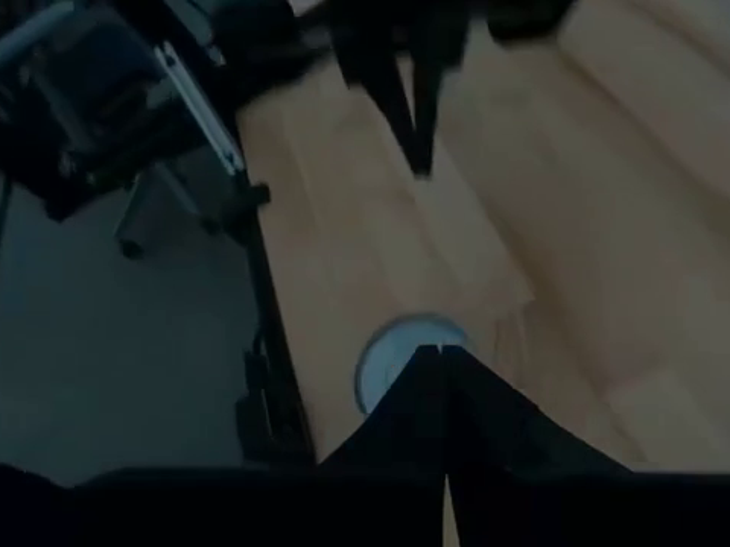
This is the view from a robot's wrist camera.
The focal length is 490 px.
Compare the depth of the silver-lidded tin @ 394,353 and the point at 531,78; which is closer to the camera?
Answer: the silver-lidded tin @ 394,353
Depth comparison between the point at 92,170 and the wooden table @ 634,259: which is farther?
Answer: the point at 92,170
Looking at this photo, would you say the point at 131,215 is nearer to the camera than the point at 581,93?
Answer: nope
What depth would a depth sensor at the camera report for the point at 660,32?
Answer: 40.9 centimeters
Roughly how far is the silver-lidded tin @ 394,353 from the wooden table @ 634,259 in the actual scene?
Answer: 18.0 centimeters
